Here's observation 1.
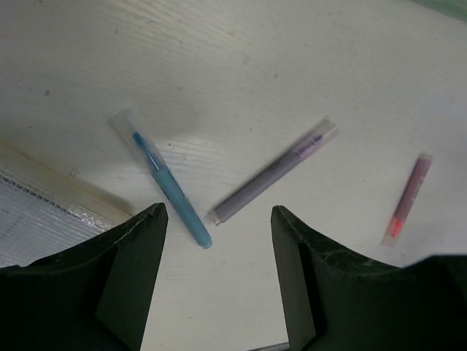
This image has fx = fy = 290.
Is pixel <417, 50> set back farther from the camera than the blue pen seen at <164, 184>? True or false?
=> true
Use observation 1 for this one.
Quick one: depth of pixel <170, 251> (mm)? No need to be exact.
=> about 221 mm
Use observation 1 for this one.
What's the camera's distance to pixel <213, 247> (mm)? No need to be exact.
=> about 238 mm
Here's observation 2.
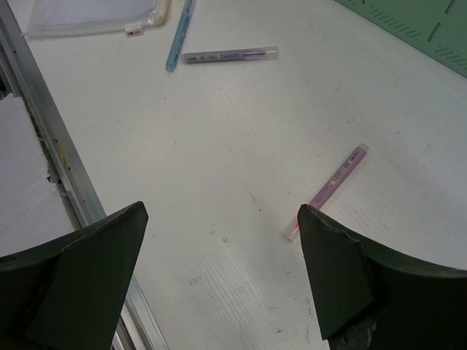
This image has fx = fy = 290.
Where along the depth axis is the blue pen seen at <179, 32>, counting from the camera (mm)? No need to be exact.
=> about 365 mm
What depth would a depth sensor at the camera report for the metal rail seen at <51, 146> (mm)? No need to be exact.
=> about 388 mm
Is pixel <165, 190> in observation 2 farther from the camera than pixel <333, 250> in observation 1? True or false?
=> true
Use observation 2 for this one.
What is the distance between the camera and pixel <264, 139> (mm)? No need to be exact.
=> about 314 mm
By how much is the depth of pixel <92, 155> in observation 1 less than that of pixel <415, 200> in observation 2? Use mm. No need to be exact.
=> 102 mm
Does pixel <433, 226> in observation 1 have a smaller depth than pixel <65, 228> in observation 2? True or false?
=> false
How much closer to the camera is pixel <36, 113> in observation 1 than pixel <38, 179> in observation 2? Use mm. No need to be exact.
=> 225 mm
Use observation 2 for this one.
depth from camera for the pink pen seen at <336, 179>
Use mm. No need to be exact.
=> about 278 mm
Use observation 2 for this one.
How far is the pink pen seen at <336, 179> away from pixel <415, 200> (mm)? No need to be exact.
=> about 75 mm
